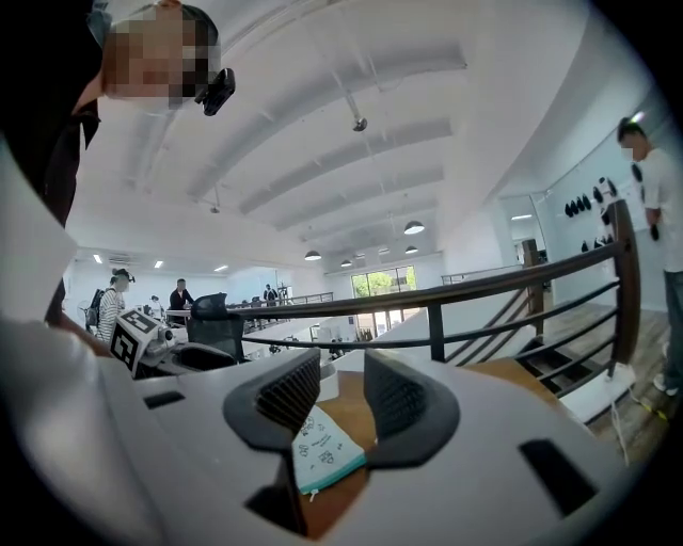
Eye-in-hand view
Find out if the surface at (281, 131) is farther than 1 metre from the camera Yes
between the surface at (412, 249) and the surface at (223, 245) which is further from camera surface at (412, 249)
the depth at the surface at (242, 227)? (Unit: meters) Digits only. 4.51
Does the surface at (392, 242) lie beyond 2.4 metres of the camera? Yes
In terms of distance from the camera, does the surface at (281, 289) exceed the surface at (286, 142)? Yes
